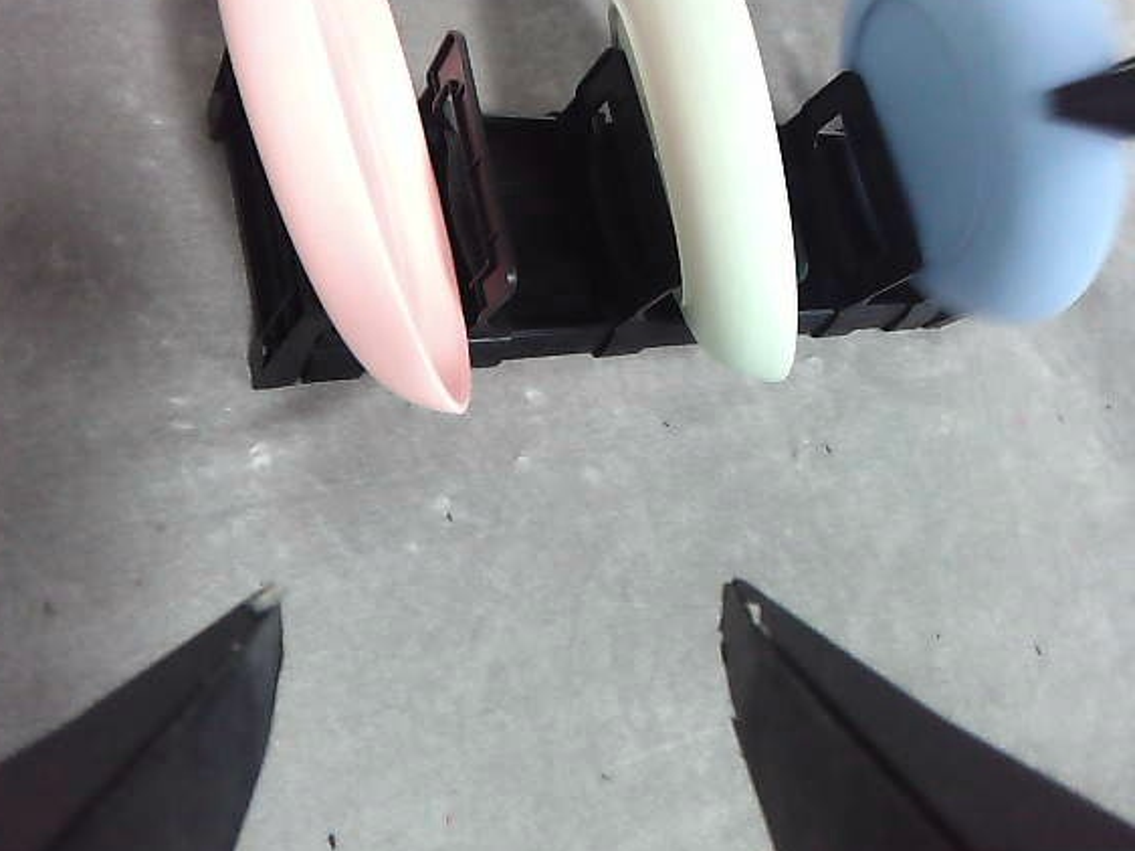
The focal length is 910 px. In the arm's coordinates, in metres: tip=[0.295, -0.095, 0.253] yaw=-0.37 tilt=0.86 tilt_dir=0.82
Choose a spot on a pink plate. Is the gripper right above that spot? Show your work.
Pink plate: at (320, 67)
Going straight down, the gripper lands at: (241, 735)
Error right in the image ~ -0.024 m, after correcting for the viewing angle (in raw pixels, the point is right of the landing spot)
Error up in the image ~ 0.132 m
Image right, in the arm's axes = (cos(yaw), sin(yaw)) = (cos(-0.37), sin(-0.37)) = (0.932, -0.362)
Image up, in the arm's axes = (-sin(yaw), cos(yaw)) = (0.362, 0.932)
Move = error right * image right + error up * image up = -0.024 * (0.932, -0.362) + 0.132 * (0.362, 0.932) = (0.025, 0.132) m
New position = tip + move = (0.295, -0.095) + (0.025, 0.132) = (0.320, 0.037) m
Length of the move = sqrt(0.025**2 + 0.132**2) = 0.134 m
Lined up (within 0.02 m)? 0.134 >= 0.02, so no
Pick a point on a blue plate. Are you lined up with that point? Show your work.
Blue plate: at (976, 9)
Going straight down, the gripper lands at: (241, 735)
Error right in the image ~ 0.226 m
Error up in the image ~ 0.260 m
Image right, in the arm's axes = (cos(yaw), sin(yaw)) = (cos(-0.37), sin(-0.37)) = (0.932, -0.362)
Image up, in the arm's axes = (-sin(yaw), cos(yaw)) = (0.362, 0.932)
Move = error right * image right + error up * image up = 0.226 * (0.932, -0.362) + 0.260 * (0.362, 0.932) = (0.305, 0.161) m
New position = tip + move = (0.295, -0.095) + (0.305, 0.161) = (0.600, 0.066) m
Length of the move = sqrt(0.305**2 + 0.161**2) = 0.345 m
Lined up (within 0.02 m)? 0.345 >= 0.02, so no
